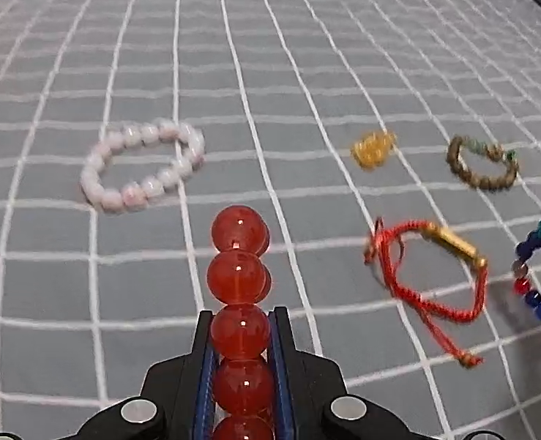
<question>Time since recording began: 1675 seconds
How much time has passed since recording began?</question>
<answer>1675 seconds have passed since recording began.</answer>
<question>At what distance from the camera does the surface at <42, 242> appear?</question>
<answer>208 millimeters</answer>
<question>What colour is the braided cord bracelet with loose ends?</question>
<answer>Red</answer>
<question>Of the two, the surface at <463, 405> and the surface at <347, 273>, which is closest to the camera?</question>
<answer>The surface at <463, 405></answer>
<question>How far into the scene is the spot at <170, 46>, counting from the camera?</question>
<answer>360 millimeters</answer>
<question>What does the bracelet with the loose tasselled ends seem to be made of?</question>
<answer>It seems to be made of braided cord or thread, with a gold-coloured piece on it.</answer>
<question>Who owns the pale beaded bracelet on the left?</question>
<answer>Can't tell from the photo</answer>
